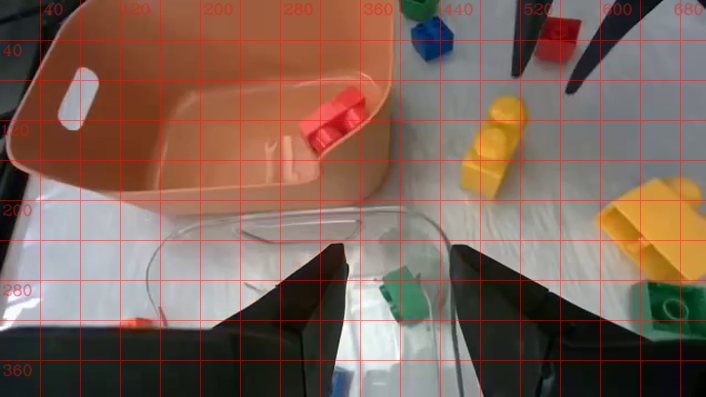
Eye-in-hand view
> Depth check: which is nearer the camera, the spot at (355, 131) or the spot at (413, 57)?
spot at (355, 131)
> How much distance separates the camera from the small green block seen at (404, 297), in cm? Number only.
24.3
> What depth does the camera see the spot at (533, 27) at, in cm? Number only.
21.9
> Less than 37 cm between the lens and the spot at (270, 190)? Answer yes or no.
yes
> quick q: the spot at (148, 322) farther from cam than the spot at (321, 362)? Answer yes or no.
yes
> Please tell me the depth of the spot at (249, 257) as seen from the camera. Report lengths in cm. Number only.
30.9
